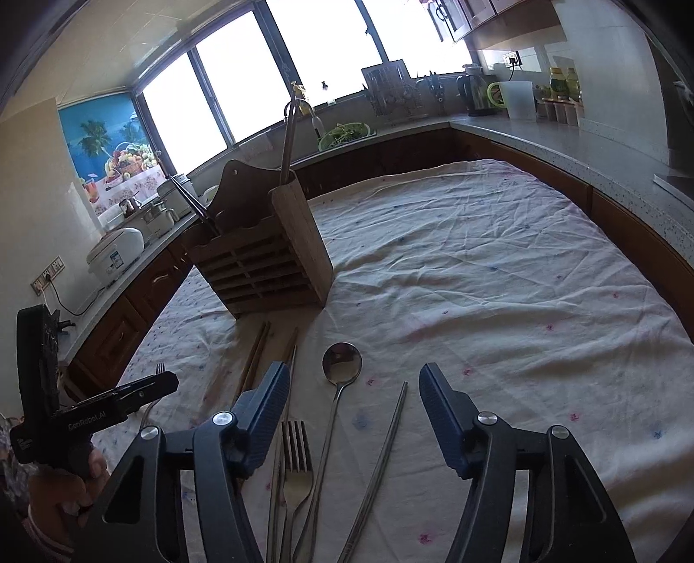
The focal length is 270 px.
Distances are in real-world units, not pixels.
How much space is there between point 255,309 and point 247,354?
69mm

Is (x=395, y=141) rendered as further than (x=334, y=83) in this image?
No

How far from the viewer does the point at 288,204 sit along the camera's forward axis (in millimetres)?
247

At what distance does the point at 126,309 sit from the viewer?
0.809 m

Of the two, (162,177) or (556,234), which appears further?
(162,177)

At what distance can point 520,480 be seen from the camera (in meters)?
0.104

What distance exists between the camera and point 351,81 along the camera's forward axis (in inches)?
54.08

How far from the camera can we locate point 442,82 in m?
1.143

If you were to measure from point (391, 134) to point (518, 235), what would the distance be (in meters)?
1.010

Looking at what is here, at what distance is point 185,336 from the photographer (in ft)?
1.164

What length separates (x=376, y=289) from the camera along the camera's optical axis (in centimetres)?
28.8

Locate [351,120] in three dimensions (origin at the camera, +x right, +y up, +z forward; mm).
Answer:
(-10, 1121, 1424)

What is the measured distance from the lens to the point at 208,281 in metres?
0.304

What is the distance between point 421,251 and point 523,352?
0.592 feet

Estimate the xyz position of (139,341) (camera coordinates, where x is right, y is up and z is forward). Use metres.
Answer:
(-0.901, -0.185, 0.850)

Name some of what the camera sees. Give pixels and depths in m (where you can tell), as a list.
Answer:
- cloth (499,268): 0.244 m
- rice cooker (118,250)
- kettle (473,95): 0.885 m
- metal chopstick (389,438): 0.160 m
- spoon (341,363): 0.221 m
- slatted wooden utensil holder (260,263): 0.271 m

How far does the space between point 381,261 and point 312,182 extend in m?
1.054

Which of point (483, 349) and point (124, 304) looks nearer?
point (483, 349)
